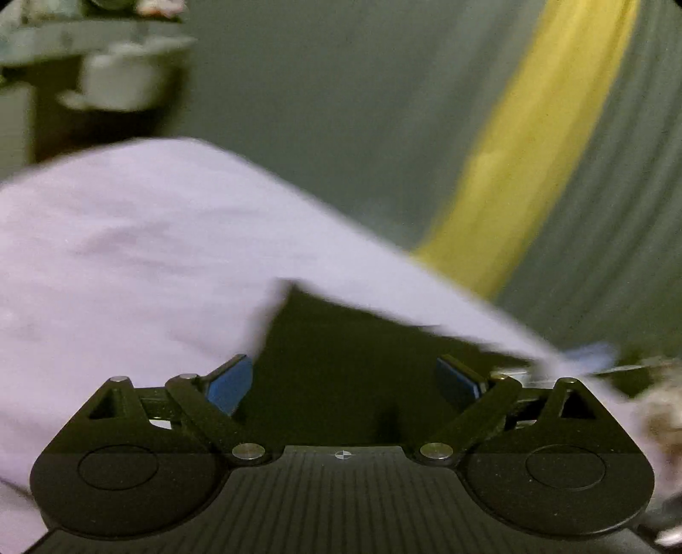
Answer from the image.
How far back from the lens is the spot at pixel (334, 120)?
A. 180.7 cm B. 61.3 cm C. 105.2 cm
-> C.
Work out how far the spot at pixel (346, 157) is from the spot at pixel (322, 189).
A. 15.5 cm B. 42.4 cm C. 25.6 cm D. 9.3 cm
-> A.
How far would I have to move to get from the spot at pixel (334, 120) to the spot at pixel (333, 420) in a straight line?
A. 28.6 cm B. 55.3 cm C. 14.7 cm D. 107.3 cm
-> D.
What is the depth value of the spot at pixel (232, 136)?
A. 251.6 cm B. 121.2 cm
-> B.
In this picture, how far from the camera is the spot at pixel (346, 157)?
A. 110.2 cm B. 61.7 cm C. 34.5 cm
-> A.
